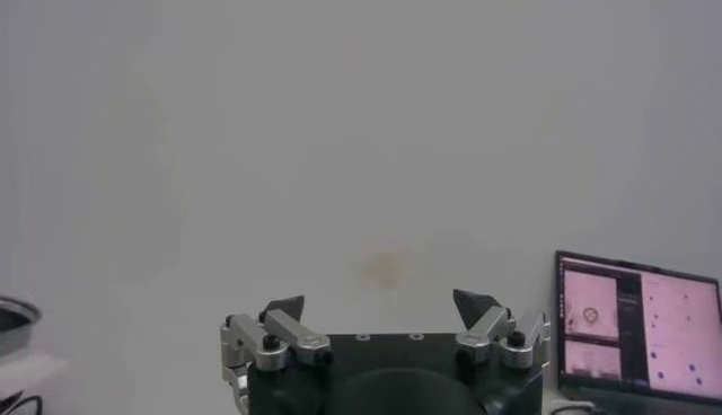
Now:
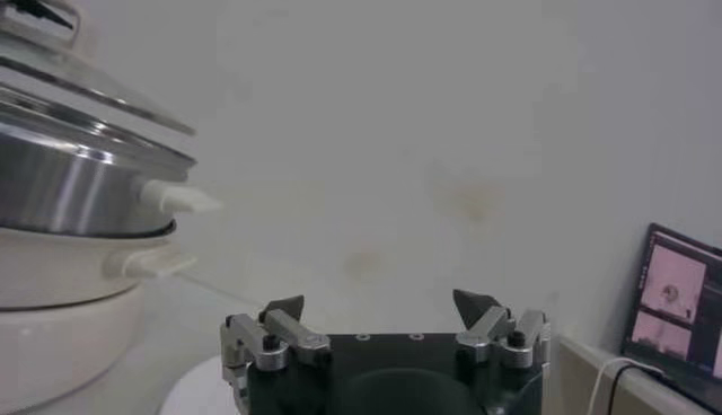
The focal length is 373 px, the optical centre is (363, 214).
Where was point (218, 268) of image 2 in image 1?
[129, 400]
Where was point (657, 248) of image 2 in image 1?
[567, 274]
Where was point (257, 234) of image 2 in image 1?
[167, 351]
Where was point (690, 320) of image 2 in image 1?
[616, 337]
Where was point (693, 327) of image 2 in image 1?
[619, 344]
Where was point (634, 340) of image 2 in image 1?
[568, 371]
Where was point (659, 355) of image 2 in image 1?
[595, 381]
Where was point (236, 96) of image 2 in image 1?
[125, 214]
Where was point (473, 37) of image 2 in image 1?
[348, 115]
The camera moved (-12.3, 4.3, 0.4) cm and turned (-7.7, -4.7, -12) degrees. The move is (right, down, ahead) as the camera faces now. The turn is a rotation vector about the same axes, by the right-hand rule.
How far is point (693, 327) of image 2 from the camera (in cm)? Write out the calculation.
In image 1: (619, 344)
Lens distortion: small
Corrected for the turn = (619, 344) rotated by (7.7, 4.7, 12) degrees = (624, 349)
Disparity in x = 624 - 693 = -69 px
Pixels from centre = 624 - 363 = 261 px
Depth = (focal length * move right - pixels from centre * move ahead) / disparity = (373 * (-12.3) - 261 * 0.4) / (-69) = (-4587.9 - 104.4) / (-69) = -4692.3 / (-69) = 68.0 cm
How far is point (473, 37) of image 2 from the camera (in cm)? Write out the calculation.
In image 1: (348, 115)
Lens distortion: small
Corrected for the turn = (348, 115) rotated by (7.7, 4.7, 12) degrees = (406, 61)
Disparity in x = 406 - 473 = -67 px
Pixels from centre = 406 - 363 = 43 px
Depth = (focal length * move right - pixels from centre * move ahead) / disparity = (373 * (-12.3) - 43 * 0.4) / (-67) = (-4587.9 - 17.2) / (-67) = -4605.1 / (-67) = 68.7 cm
